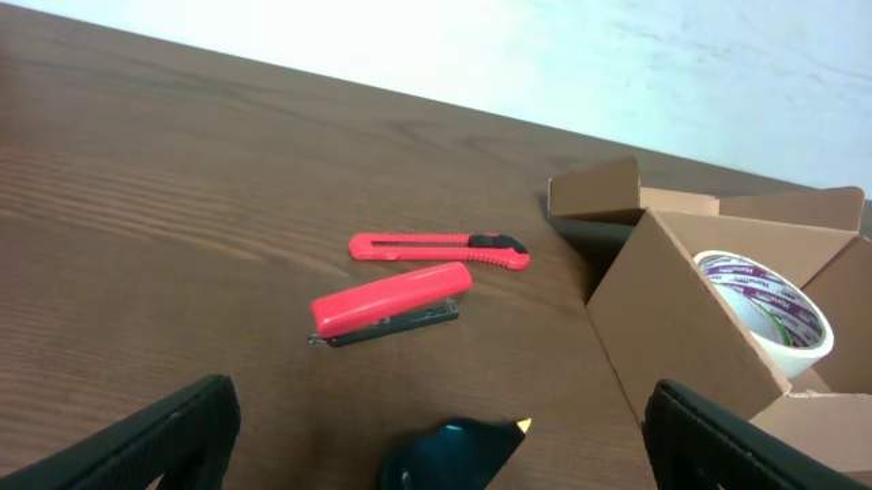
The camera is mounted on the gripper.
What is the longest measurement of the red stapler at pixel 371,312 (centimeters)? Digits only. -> 9.9
